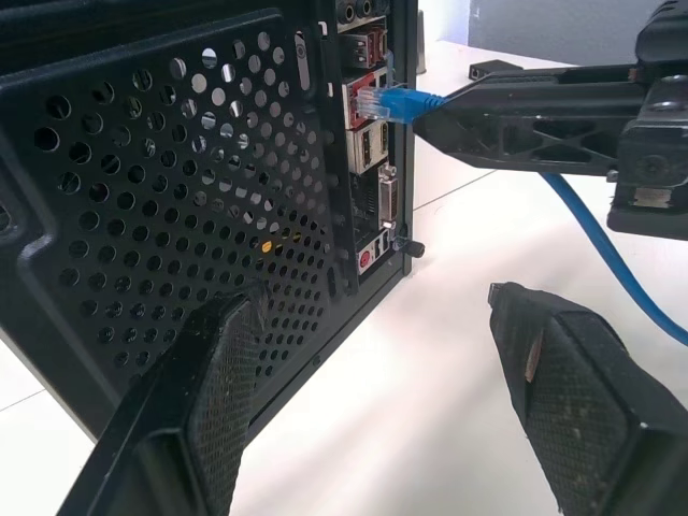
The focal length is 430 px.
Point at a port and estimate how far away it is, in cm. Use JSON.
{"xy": [367, 151], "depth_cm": 18.6}
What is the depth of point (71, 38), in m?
0.09
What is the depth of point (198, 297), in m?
0.14
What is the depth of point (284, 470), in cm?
17.9
